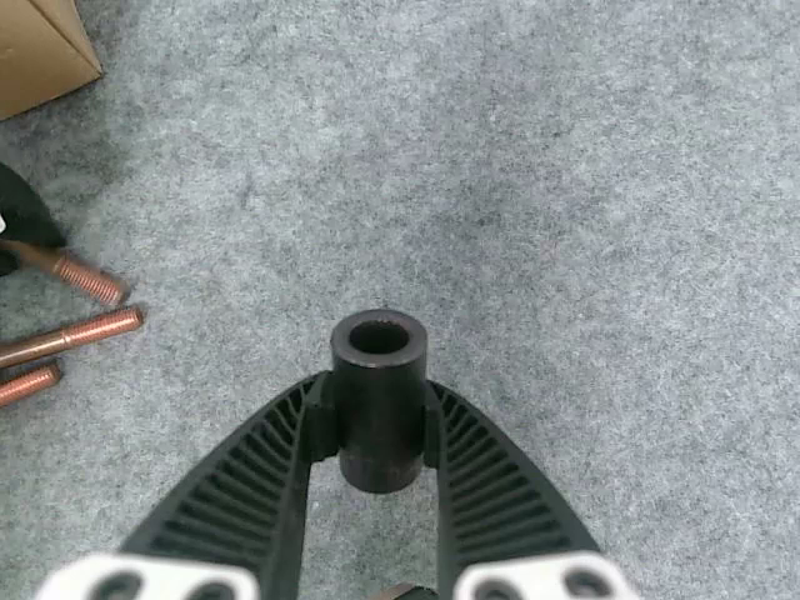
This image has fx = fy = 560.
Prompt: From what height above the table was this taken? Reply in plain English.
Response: The lens's height over the table is 24.5 centimetres.

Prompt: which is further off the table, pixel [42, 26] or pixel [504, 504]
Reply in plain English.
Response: The one that's higher is pixel [504, 504].

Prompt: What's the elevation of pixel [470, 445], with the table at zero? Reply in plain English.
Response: Measured up from the table, pixel [470, 445] is at 13.6 centimetres.

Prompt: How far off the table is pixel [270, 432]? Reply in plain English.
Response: Pixel [270, 432] is 14.3 centimetres above the table.

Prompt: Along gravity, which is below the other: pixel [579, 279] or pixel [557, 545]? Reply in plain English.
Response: Of pixel [579, 279] and pixel [557, 545], pixel [579, 279] is lower.

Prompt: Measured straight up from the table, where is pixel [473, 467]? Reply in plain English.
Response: Relative to the table, the height of pixel [473, 467] is 14.3 centimetres.

